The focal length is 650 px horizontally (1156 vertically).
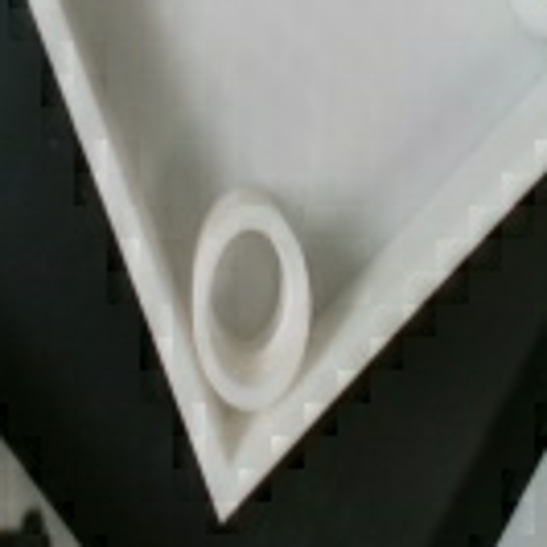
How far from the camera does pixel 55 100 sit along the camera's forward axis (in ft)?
0.63

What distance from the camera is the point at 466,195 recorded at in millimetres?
189

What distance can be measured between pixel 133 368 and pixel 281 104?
0.213 feet

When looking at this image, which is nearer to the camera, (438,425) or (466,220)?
(466,220)

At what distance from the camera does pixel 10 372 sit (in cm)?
19.8

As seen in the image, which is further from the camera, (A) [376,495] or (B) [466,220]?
(A) [376,495]

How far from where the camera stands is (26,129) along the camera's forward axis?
0.629 ft

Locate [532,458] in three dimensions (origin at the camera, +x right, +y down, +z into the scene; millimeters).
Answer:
(88, 35, 223)

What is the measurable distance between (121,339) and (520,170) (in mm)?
121

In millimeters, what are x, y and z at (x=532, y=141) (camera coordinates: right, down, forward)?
(74, -21, 185)

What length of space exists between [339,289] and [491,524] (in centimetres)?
7.2

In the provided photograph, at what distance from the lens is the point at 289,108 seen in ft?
0.65

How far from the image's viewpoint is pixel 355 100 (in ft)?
0.65

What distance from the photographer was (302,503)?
0.702 ft

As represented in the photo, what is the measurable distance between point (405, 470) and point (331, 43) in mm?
84

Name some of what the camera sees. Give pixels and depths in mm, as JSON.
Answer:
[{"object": "round socket", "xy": [252, 302], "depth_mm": 202}]

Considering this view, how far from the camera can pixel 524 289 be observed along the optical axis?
0.22 metres
